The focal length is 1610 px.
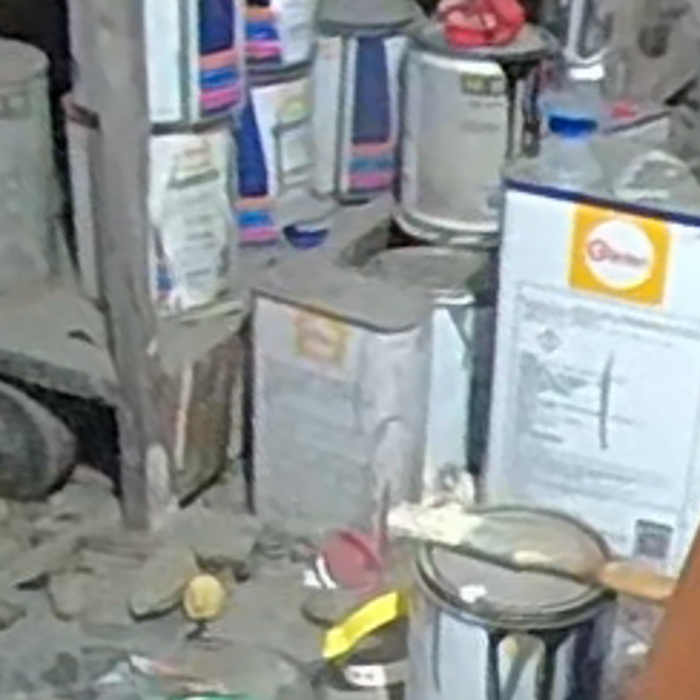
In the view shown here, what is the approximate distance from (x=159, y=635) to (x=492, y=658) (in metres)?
0.259

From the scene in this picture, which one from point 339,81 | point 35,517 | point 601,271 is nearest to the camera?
point 601,271

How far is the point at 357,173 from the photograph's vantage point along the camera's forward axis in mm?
1255

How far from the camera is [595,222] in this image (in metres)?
0.933

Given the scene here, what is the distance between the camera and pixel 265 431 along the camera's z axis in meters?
1.057

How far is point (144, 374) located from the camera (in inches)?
39.35

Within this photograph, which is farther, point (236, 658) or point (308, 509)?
point (308, 509)

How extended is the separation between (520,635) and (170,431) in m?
0.319

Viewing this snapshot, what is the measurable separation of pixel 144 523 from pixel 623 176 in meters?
0.374

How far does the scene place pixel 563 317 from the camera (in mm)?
976

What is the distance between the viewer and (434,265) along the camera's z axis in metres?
1.177

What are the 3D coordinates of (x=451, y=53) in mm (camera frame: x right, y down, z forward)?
(72, -208, 1159)

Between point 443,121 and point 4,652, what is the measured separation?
0.473 metres

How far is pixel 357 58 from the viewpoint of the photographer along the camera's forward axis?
1207 mm

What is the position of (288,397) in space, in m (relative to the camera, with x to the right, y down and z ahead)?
(-0.039, 0.030, 1.027)

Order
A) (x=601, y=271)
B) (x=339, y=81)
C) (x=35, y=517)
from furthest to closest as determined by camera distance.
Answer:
(x=339, y=81), (x=35, y=517), (x=601, y=271)

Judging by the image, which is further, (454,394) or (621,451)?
(454,394)

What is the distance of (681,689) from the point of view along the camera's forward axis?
0.282 metres

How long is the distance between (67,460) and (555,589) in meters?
0.439

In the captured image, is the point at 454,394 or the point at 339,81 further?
the point at 339,81

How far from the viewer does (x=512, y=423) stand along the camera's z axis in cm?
102.1

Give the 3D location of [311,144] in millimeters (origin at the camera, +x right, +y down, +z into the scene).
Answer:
(-28, -149, 1206)

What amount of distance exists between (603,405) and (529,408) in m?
0.049
